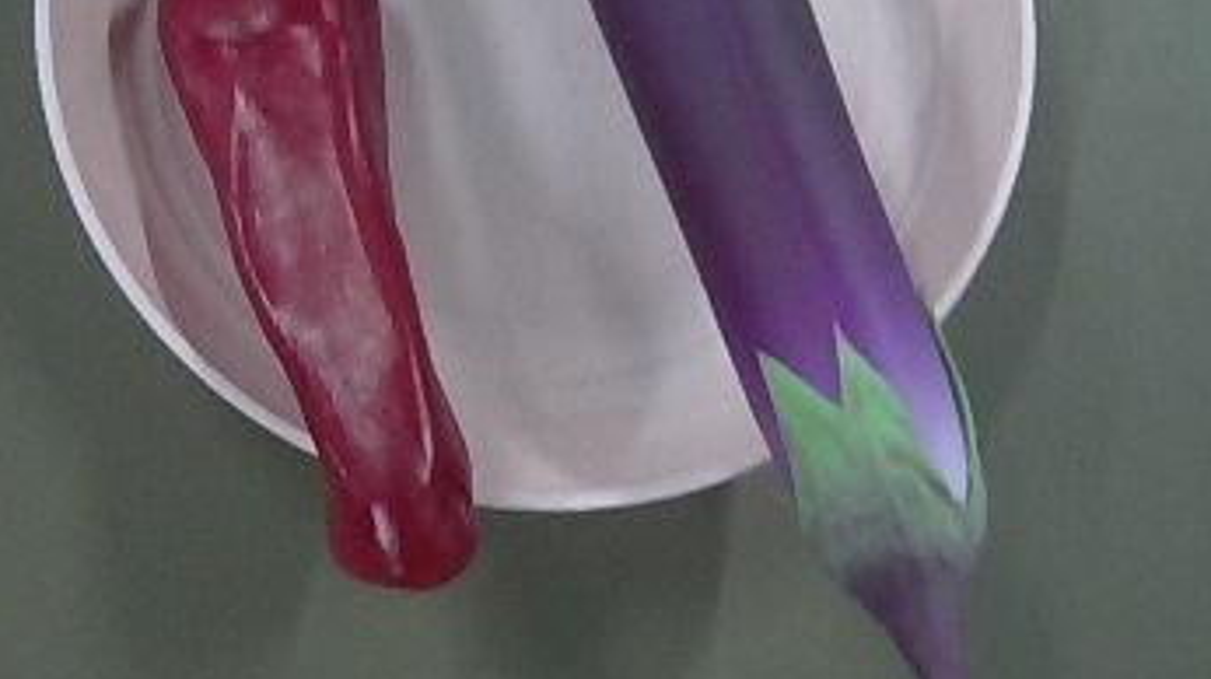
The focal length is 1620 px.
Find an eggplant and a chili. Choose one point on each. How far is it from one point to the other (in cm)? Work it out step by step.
Eggplant: at (705, 71), depth: about 29.4 cm
Chili: at (313, 246), depth: about 30.1 cm
Gap across the image: about 7.9 cm
Depth gap = 30.1 - 29.4 = 0.7 cm
Straight-line distance = sqrt(gap across the image^2 + depth gap^2) = sqrt(7.9^2 + 0.7^2) = 7.9 cm
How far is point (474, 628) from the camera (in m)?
0.336
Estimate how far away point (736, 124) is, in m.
0.293
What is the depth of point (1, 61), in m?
0.336
